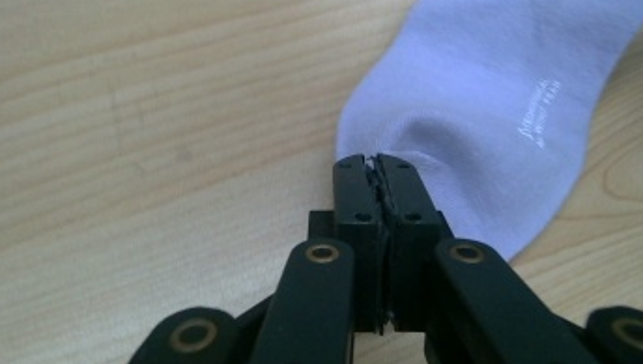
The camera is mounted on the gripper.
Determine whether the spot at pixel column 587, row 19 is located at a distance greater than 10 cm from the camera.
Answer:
yes
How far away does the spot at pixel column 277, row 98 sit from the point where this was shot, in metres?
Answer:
0.16 m
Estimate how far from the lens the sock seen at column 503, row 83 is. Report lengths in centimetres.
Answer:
16 cm
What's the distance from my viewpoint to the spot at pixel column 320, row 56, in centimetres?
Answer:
17 cm
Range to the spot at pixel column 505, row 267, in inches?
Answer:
3 in
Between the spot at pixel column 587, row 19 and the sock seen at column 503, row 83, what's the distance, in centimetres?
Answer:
5 cm
